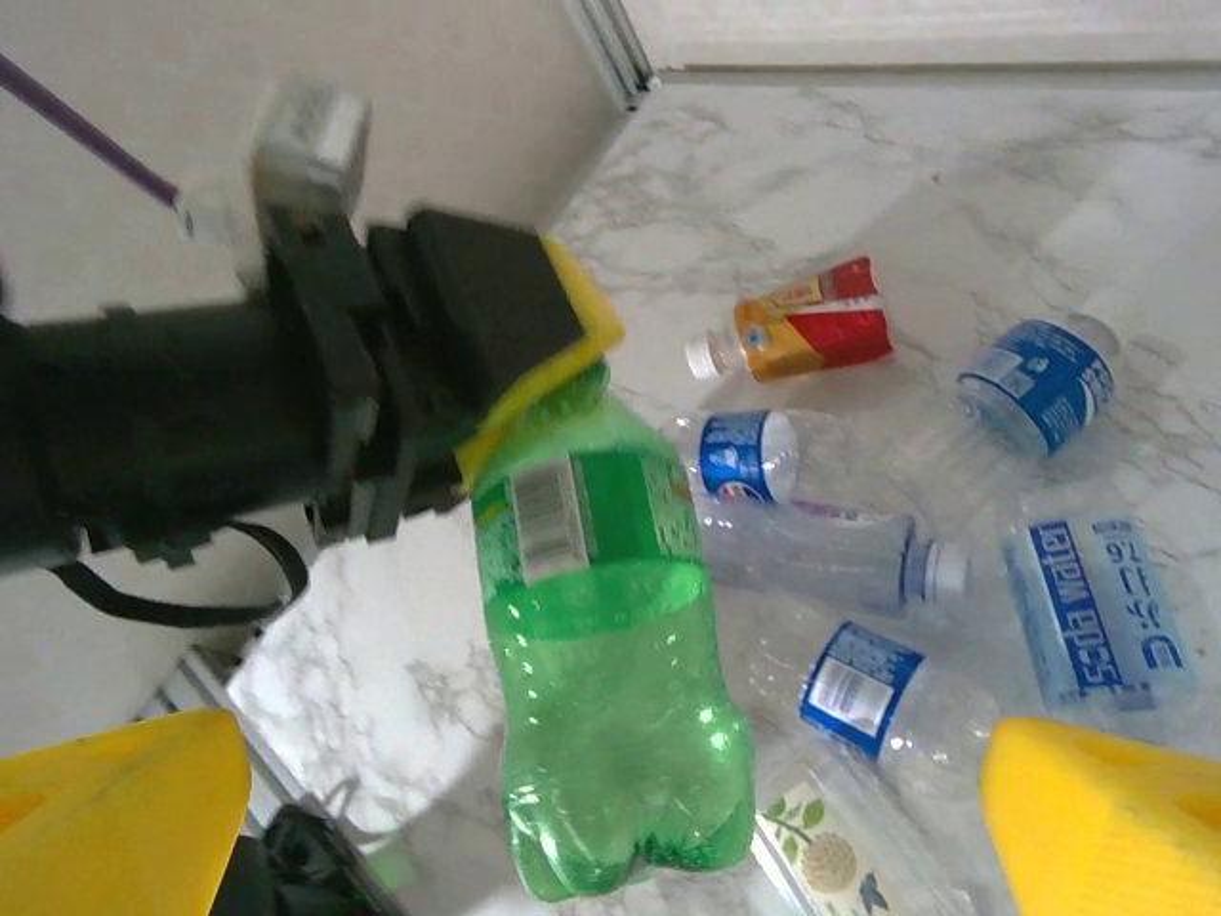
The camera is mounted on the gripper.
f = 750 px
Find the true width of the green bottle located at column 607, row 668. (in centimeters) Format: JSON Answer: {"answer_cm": 5.6}
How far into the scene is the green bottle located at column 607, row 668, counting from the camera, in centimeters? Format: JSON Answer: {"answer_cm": 17.0}
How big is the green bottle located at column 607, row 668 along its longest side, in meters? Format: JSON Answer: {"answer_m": 0.117}
